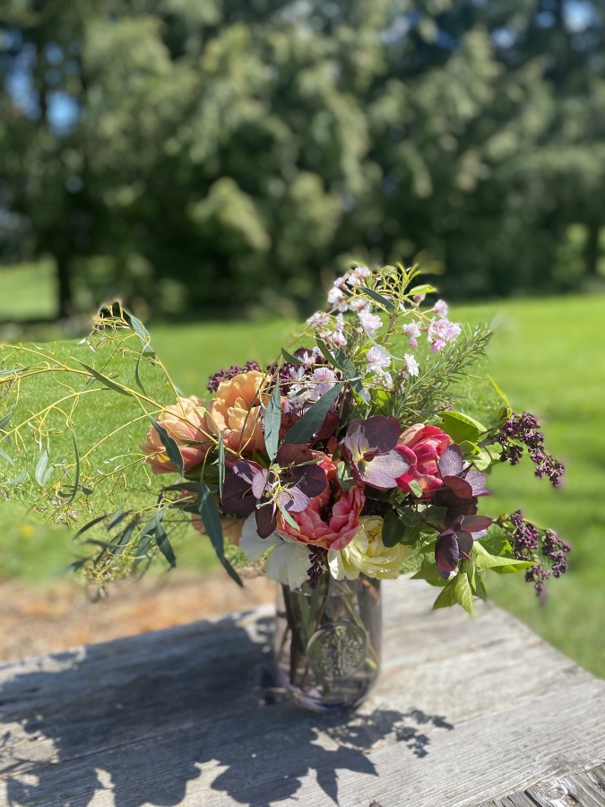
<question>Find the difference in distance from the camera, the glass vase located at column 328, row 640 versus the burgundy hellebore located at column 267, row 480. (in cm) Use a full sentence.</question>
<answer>The additional distance from the camera to the glass vase located at column 328, row 640, beyond the burgundy hellebore located at column 267, row 480, is 14.9 cm.</answer>
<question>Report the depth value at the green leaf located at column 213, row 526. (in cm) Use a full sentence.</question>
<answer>Seen from the camera, the green leaf located at column 213, row 526 lies at a depth of 79.4 cm.</answer>
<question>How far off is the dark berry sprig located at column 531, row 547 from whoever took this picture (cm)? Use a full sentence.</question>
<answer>The dark berry sprig located at column 531, row 547 appears at a camera distance of 87.0 cm.</answer>
